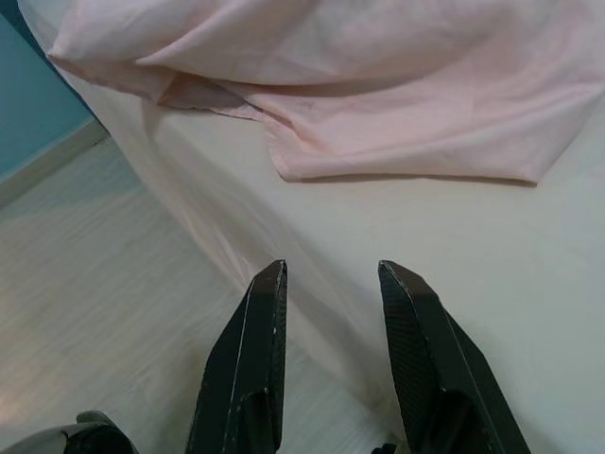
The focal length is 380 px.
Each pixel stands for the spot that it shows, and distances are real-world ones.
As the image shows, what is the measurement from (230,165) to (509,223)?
0.641ft

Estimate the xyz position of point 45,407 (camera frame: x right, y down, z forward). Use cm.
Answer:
(-49.5, 35.3, 74.9)

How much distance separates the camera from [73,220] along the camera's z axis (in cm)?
98.8

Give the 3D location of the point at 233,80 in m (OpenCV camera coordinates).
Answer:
(-0.052, -0.110, 0.294)

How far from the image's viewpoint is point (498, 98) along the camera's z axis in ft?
0.743

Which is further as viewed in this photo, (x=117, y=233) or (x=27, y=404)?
(x=117, y=233)

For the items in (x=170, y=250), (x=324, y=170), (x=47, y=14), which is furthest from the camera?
(x=170, y=250)

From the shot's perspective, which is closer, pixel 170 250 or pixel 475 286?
pixel 475 286

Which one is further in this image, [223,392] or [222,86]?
[222,86]

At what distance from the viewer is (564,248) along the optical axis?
0.194m

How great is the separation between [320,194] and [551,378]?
0.156 meters

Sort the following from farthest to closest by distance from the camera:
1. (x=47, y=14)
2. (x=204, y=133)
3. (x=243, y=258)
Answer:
(x=47, y=14)
(x=243, y=258)
(x=204, y=133)

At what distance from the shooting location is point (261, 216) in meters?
0.278

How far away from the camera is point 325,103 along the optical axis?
0.924 ft

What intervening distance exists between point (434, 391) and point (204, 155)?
280 mm

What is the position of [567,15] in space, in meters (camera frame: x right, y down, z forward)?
(0.139, -0.109, 0.201)

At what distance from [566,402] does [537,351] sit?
21mm

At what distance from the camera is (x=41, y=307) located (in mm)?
872

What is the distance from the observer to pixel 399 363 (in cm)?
9.0

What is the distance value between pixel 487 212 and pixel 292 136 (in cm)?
14.0

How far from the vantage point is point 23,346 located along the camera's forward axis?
834 millimetres

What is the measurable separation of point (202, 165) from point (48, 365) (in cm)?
73.0

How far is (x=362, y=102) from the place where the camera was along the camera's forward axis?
0.889 feet
